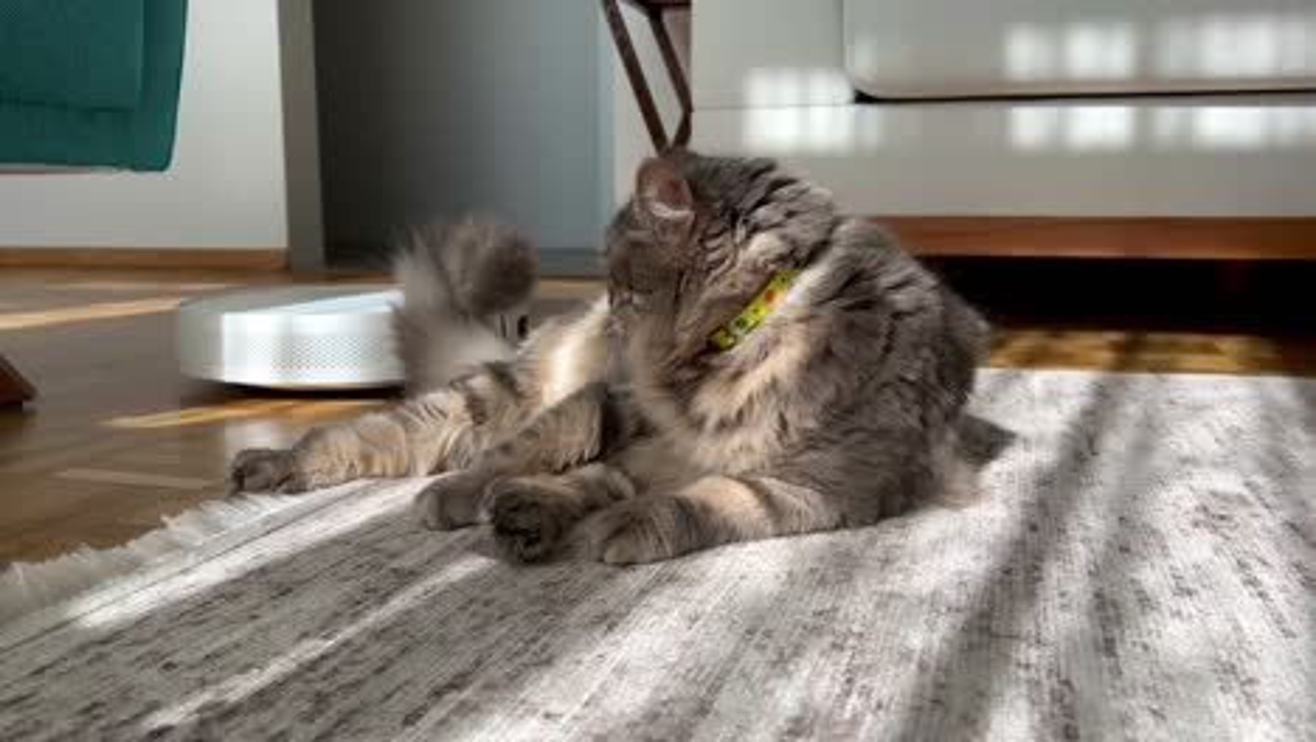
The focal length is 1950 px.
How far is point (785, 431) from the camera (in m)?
1.44
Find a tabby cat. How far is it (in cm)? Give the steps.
Position in the image: (687, 383)
Endpoints: (231, 484), (979, 321)
Size in the image = √((979 - 231)² + (484 - 321)²) = 766 px
Real size ≈ 58.0 cm
Depth = focal length · real size / size in the image = 1950 · 58.0 / 766 = 147.7 cm
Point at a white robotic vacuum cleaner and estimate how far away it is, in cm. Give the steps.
Position in the image: (293, 338)
Endpoints: (178, 338), (392, 335)
Size in the image = √((392 - 178)² + (338 - 335)²) = 214 px
Real size ≈ 20.8 cm
Depth = focal length · real size / size in the image = 1950 · 20.8 / 214 = 189.5 cm
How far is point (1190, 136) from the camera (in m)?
2.31
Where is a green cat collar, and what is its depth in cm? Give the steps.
Position in the image: (752, 313)
Endpoints: (715, 347), (797, 271)
Size in the image = √((797 - 715)² + (347 - 271)²) = 112 px
Real size ≈ 8.4 cm
Depth = focal length · real size / size in the image = 1950 · 8.4 / 112 = 146.2 cm
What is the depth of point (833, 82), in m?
2.46
